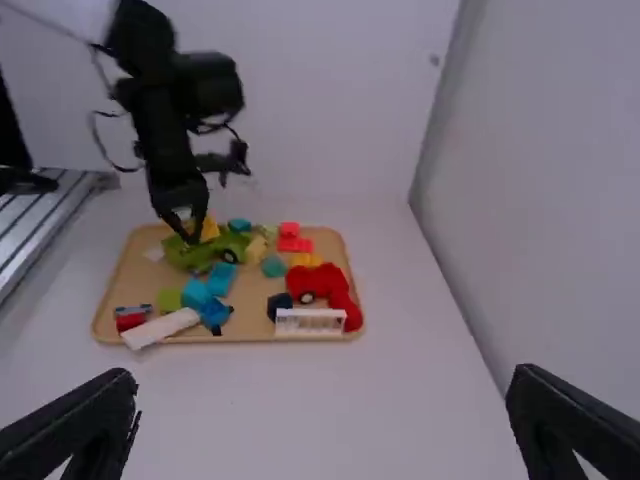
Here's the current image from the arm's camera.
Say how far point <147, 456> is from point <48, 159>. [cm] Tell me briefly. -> Measured point to point, point <147, 456> and point <48, 159> are 64.0 cm apart.
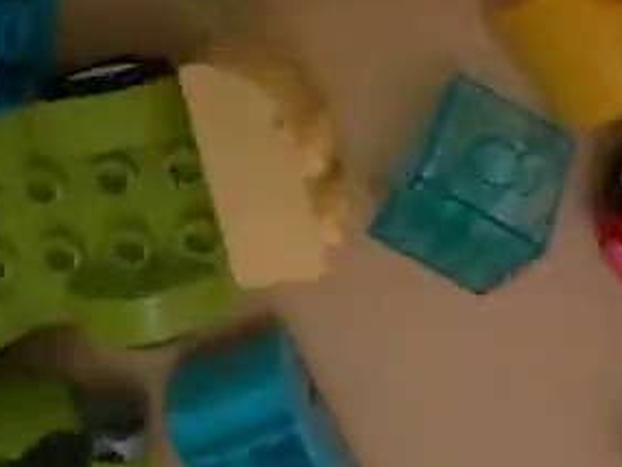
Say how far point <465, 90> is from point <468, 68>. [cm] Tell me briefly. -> Measured point to point, point <465, 90> and point <468, 68> are 0.7 cm apart.
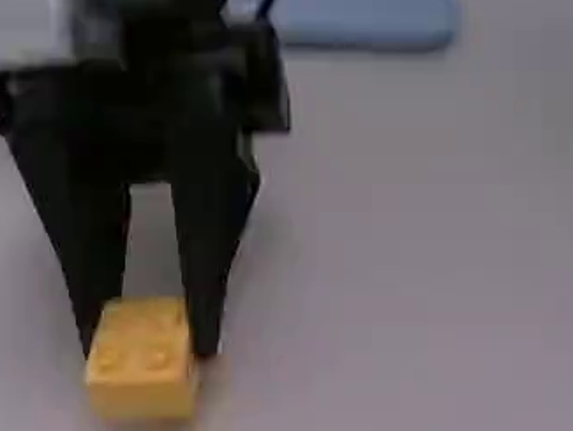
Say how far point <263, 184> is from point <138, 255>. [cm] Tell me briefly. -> Measured point to point, point <263, 184> and point <138, 255> are 7.6 cm apart.
